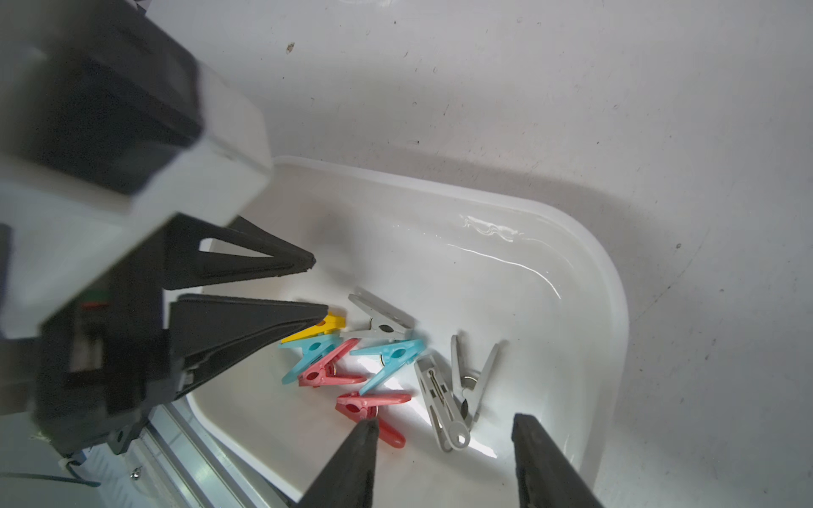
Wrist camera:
fingertip plane to the light blue clothespin near (320, 344) = 10.7 centimeters
the red clothespin near (357, 406) sideways distance from gripper = left 5.0 centimeters
the grey clothespin near (450, 427) distance from fingertips = 9.9 centimeters
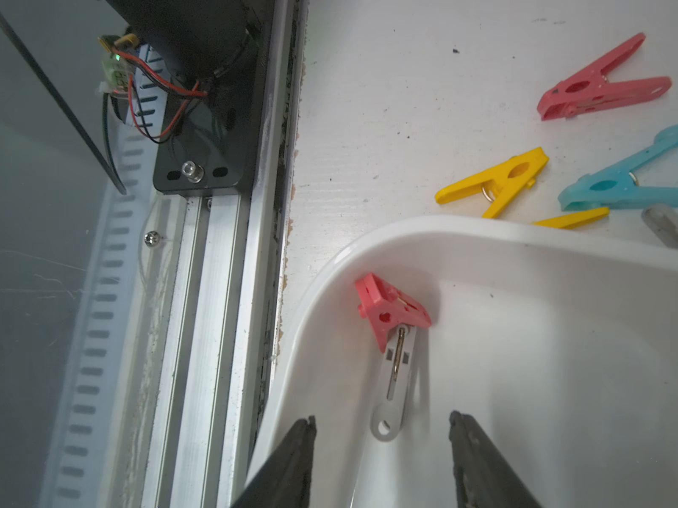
fingertip plane to the red clothespin near (585, 92) = 10.4 centimeters
the red clothespin near (585, 92) sideways distance from gripper = right 11.0 centimeters
the light blue clothespin near (611, 187) distance from fingertips = 14.9 centimeters
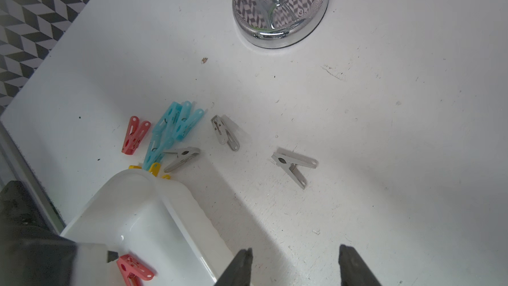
fingertip plane to the red clothespin near (135, 133) = 20.2 centimeters
the grey clothespin near (186, 154) sideways distance from gripper = left 13.3 centimeters
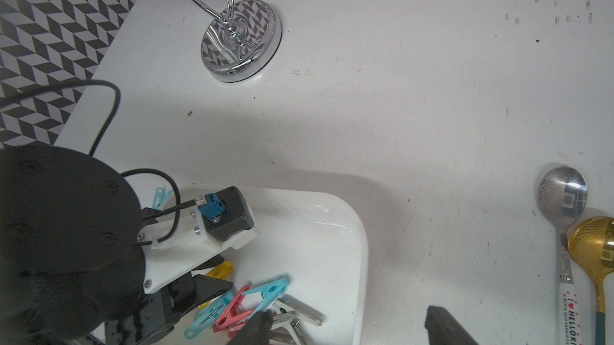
fingertip plane to the light blue clothespin near (210, 313) = 11.2 centimeters
the light blue clothespin near (210, 313) sideways distance from gripper = left 14.0 centimeters
